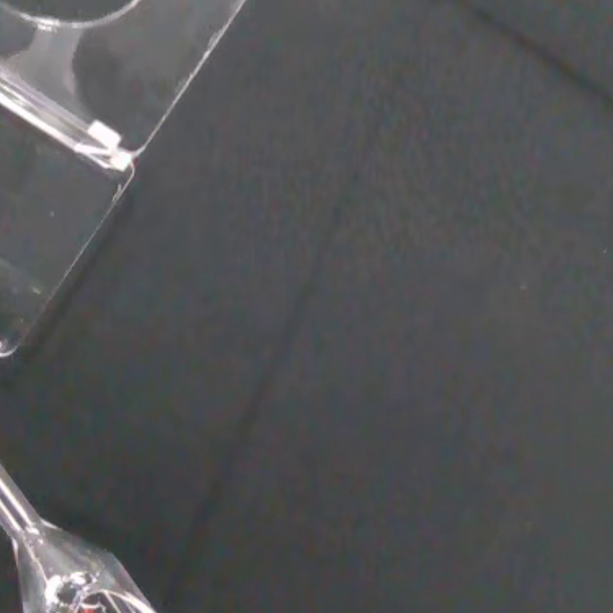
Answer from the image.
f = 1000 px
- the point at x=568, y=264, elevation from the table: 0.0cm
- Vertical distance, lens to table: 38.7cm
